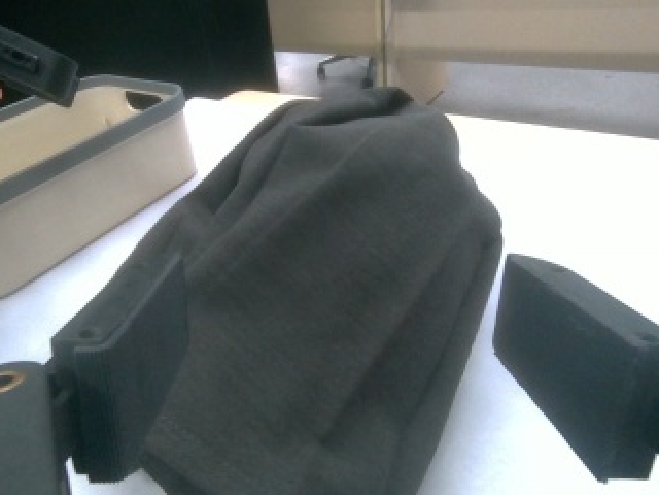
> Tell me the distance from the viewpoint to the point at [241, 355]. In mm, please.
173 mm
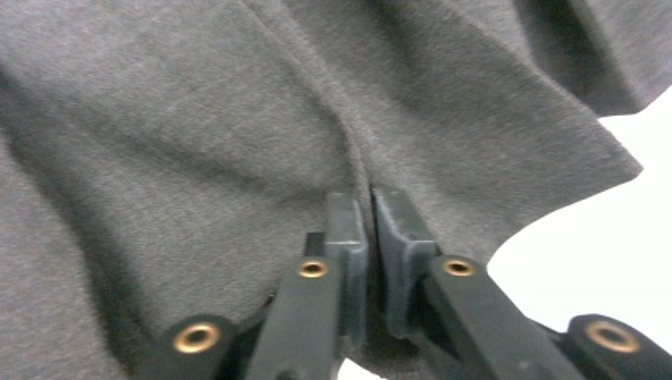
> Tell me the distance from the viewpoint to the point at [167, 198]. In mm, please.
117 mm
